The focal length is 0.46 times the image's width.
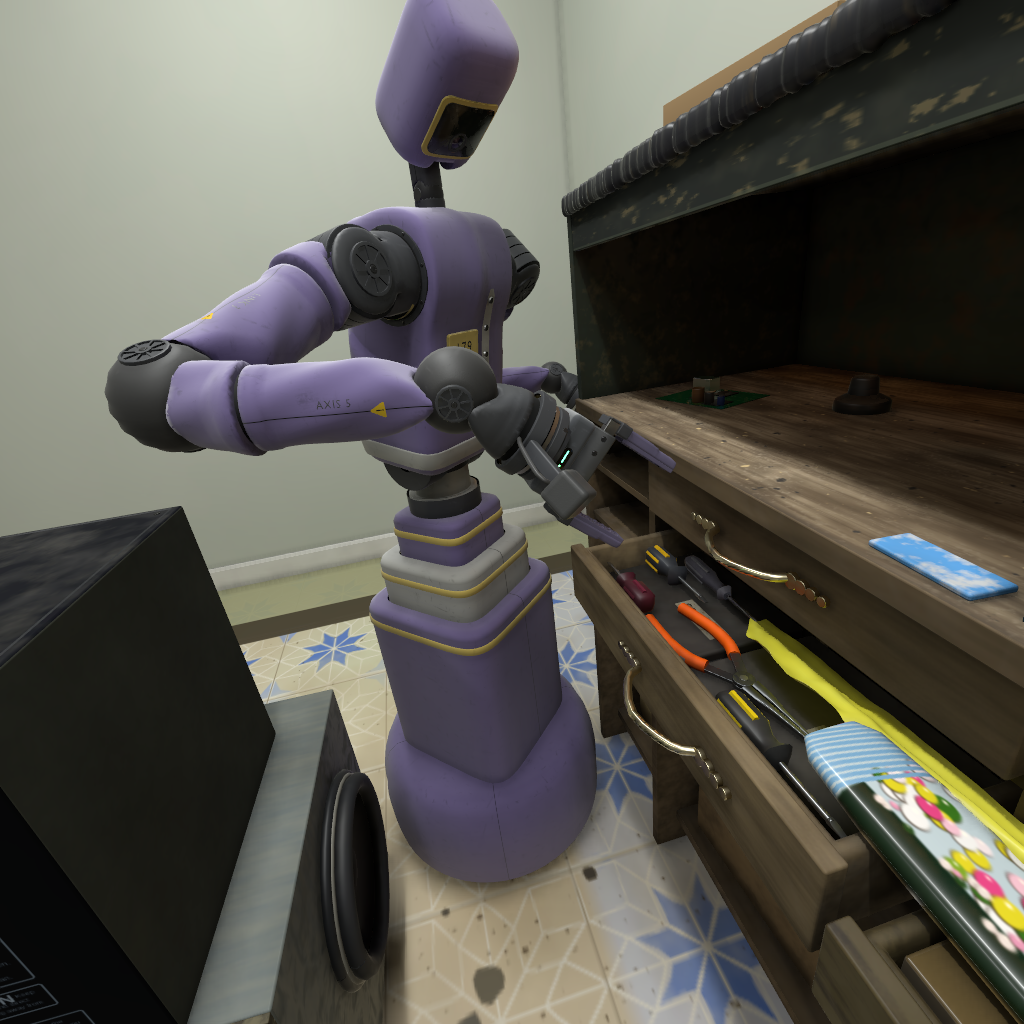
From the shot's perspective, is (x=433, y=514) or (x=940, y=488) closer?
(x=940, y=488)

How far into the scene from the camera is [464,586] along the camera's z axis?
75.9 cm

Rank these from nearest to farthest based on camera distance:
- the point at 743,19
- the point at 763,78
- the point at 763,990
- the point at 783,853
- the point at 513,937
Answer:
the point at 783,853
the point at 763,78
the point at 763,990
the point at 513,937
the point at 743,19

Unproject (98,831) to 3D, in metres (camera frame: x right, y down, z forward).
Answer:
(-0.316, 0.245, 0.385)

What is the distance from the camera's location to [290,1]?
1487 millimetres

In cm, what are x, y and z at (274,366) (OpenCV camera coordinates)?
(-17.1, -10.5, 36.2)

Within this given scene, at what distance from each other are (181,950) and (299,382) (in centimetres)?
51.7

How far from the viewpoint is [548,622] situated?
92.6 centimetres

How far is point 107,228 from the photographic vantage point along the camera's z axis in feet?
5.190

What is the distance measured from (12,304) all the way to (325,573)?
132.1 centimetres

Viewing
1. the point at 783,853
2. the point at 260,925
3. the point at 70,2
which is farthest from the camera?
the point at 70,2

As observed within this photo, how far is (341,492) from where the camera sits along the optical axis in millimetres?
2051

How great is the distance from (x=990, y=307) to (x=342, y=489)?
75.78 inches

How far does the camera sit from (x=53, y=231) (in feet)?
5.103

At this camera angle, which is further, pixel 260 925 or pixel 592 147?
pixel 592 147

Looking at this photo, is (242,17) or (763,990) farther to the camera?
(242,17)

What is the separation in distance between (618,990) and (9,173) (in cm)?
248.8

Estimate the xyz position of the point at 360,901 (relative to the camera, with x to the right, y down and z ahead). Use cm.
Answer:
(-22.4, 57.5, 74.2)

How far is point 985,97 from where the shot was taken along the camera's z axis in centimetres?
22.5

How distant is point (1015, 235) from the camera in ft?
1.884

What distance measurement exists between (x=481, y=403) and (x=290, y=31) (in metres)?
1.898

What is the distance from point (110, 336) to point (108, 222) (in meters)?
0.347

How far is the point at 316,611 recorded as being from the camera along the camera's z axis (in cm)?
183.6
